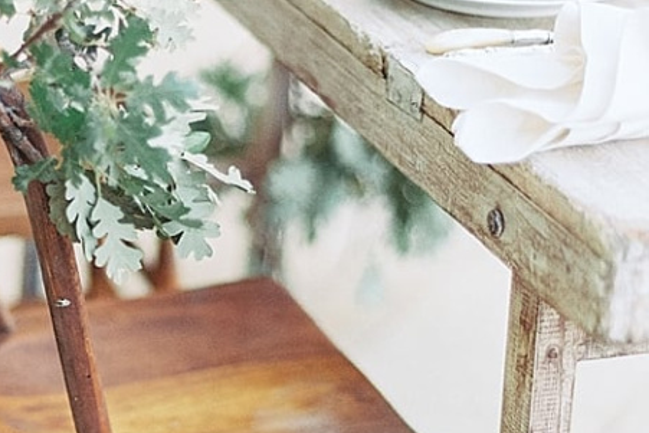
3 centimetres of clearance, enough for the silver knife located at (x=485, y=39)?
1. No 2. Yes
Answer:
2.
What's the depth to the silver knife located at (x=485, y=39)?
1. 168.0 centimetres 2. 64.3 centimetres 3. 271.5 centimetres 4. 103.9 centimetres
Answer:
3.
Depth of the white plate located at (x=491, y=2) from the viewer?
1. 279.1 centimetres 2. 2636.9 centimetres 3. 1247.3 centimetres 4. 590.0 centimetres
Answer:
1.
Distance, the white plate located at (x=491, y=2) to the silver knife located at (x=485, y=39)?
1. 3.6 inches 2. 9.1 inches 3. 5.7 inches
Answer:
1.
